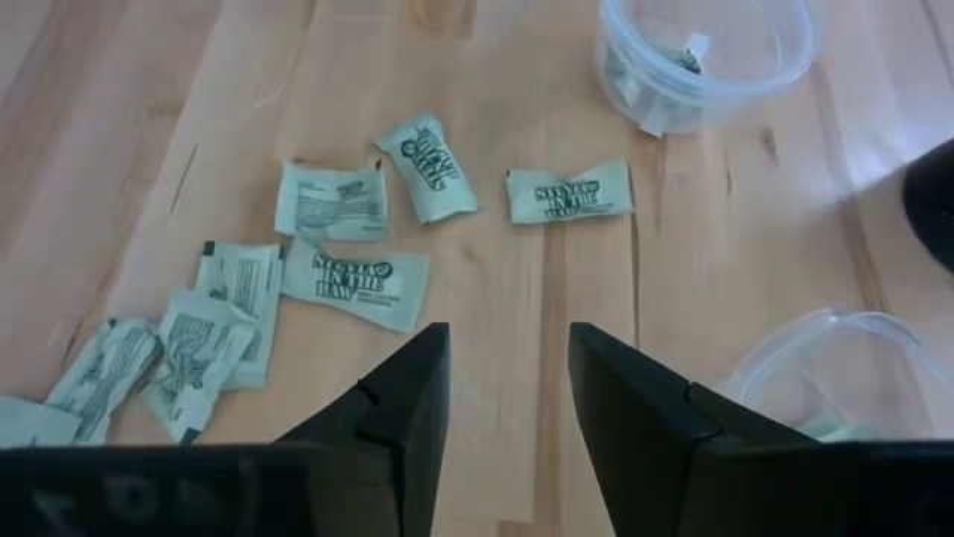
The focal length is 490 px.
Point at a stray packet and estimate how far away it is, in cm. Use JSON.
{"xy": [415, 146], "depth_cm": 23.0}
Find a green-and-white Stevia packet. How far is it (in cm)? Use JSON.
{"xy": [547, 199], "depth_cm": 23.1}
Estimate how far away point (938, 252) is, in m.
0.253
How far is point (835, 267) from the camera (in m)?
0.245
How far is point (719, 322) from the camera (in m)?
0.224
